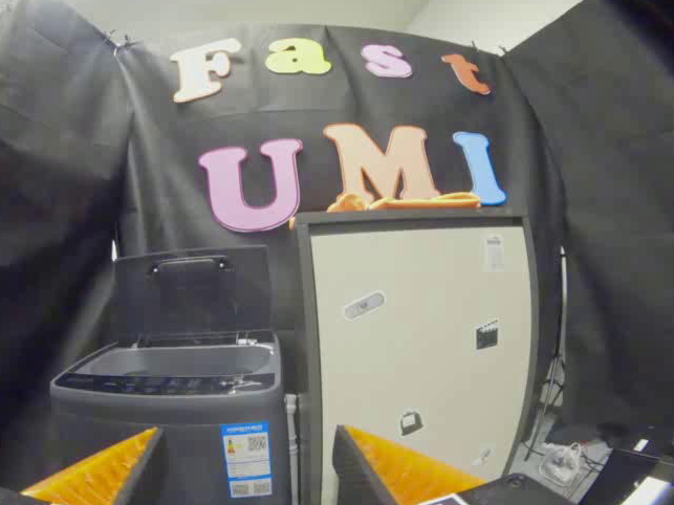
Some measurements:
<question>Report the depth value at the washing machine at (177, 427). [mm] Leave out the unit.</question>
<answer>343</answer>
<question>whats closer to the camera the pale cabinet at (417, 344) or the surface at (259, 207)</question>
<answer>pale cabinet at (417, 344)</answer>
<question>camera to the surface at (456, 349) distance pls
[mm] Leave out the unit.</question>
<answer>447</answer>
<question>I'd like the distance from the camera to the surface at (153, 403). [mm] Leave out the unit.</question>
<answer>346</answer>
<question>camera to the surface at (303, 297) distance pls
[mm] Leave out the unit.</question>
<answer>412</answer>
